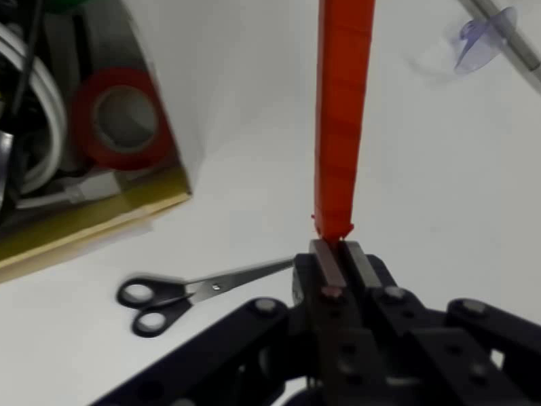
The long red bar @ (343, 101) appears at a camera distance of 14 cm.
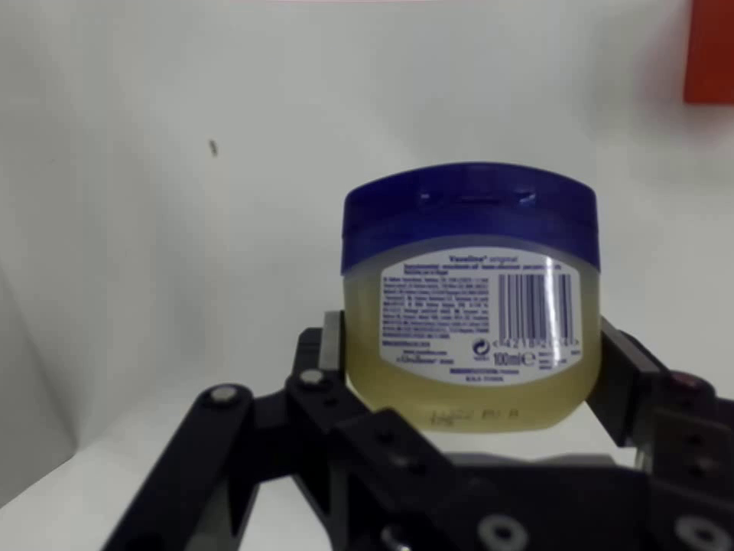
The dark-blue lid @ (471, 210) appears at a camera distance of 13 cm.
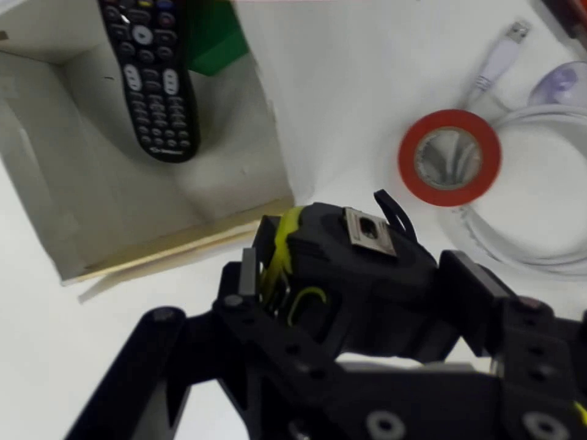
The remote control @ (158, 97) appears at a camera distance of 28 cm.
